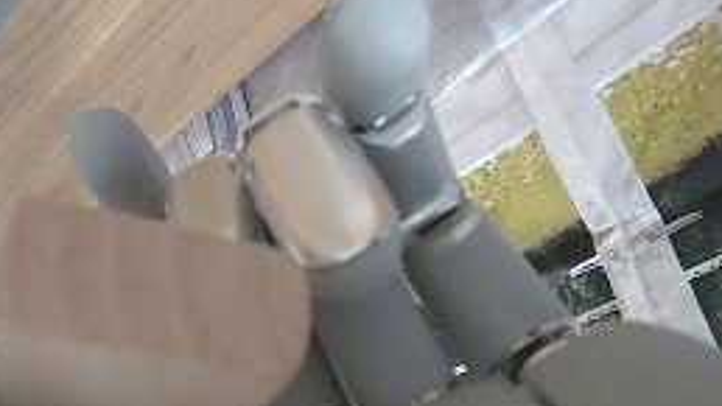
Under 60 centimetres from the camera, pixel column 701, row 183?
yes
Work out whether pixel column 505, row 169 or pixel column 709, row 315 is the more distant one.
pixel column 505, row 169
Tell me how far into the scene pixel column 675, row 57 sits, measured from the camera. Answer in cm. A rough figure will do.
44 centimetres
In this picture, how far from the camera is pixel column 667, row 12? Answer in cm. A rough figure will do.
44 centimetres
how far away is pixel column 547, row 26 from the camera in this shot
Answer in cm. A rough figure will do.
48 centimetres
